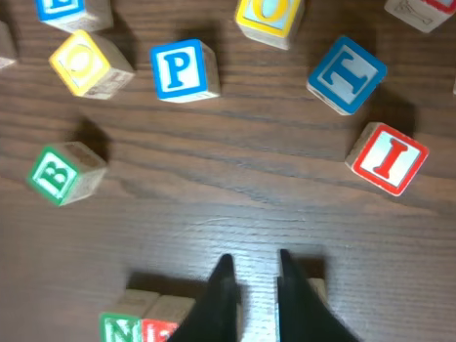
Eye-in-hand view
Jaw opening for the light-wood cube at (93,68), in m? Number only.
0.039
What is the true 3D distance from the blue cube at (183,59) to the red-lettered cube at (386,157), in m? Number only.
0.123
How far back from the lens is the red-lettered cube at (386,157), in m? Number only.
0.165
How far off is the light-wood cube at (93,68) from whoever took this picture, in m? Number only.
0.187
